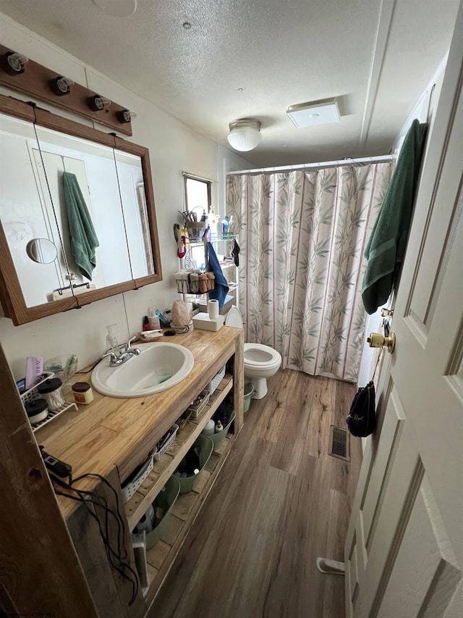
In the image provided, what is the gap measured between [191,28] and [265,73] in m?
0.41

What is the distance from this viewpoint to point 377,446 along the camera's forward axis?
865 millimetres

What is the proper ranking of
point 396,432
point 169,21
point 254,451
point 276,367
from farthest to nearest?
point 276,367
point 254,451
point 169,21
point 396,432

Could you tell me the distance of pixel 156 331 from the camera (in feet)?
5.05

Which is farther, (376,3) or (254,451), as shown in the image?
(254,451)

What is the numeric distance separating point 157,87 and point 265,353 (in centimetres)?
198

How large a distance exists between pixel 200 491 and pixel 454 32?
200cm

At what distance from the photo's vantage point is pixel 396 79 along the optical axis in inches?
46.0

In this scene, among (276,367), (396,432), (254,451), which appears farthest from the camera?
(276,367)

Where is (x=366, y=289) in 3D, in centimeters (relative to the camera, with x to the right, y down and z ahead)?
(71, -10, 130)

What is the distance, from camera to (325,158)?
2.62 meters

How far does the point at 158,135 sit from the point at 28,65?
0.71m

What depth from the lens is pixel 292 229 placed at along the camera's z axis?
225 centimetres

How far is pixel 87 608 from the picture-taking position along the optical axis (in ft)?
1.77

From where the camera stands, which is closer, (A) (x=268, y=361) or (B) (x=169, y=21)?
(B) (x=169, y=21)

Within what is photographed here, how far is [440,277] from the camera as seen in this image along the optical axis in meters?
0.55

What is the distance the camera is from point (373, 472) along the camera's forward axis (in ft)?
2.88

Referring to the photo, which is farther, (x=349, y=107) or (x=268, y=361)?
(x=268, y=361)

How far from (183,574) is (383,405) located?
1.19 meters

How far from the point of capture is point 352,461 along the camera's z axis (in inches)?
64.9

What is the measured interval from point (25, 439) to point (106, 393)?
687 millimetres

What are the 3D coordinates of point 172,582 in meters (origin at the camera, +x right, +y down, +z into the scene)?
(-0.27, 1.24, 1.11)

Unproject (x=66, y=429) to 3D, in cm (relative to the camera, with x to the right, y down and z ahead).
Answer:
(-58, 42, 87)
